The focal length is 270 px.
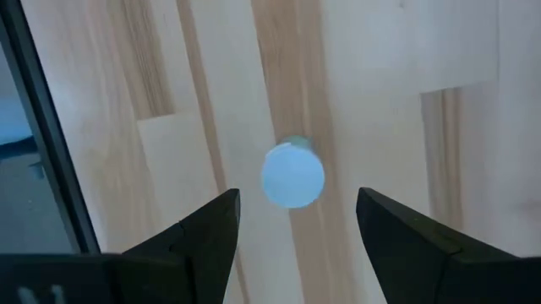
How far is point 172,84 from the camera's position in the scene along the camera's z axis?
0.169 m

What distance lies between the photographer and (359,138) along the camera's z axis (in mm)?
166

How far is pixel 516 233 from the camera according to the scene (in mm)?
170

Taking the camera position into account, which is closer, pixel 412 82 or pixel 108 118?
pixel 412 82

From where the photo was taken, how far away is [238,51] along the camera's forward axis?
0.531 feet

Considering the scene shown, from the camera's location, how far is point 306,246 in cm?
18.3

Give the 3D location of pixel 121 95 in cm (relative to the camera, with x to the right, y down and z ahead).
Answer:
(-9.8, -3.7, 17.3)

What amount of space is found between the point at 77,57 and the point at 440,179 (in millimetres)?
239

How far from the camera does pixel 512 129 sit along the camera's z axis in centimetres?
15.8

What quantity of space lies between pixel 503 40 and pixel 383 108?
72 mm

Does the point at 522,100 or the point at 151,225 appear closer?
the point at 522,100

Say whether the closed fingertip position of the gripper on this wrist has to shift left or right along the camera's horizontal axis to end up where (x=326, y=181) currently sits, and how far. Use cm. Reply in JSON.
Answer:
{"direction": "right", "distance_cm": 2.3}

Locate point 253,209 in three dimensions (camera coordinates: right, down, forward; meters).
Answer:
(-0.014, 0.038, 0.181)

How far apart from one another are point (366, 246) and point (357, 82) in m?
0.099

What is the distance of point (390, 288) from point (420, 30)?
0.452ft

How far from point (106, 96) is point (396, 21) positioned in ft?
0.597

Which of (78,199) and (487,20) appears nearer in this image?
(487,20)

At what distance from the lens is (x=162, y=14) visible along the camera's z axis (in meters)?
0.161

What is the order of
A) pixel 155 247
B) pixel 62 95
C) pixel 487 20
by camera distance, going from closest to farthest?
pixel 155 247
pixel 487 20
pixel 62 95

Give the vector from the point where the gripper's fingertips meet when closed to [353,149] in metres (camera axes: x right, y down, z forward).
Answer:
(0.038, -0.021, 0.059)

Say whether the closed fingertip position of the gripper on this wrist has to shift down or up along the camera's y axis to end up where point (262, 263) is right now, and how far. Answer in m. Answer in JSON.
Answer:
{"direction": "down", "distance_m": 0.058}

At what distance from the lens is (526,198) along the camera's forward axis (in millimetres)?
165

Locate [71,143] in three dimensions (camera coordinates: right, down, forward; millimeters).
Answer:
(-137, -6, 183)

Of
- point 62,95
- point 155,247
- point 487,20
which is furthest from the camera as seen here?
point 62,95

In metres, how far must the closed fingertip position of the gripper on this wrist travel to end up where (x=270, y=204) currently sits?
0.073

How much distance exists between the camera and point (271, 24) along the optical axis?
0.157 metres

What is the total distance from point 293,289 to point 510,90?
0.182 meters
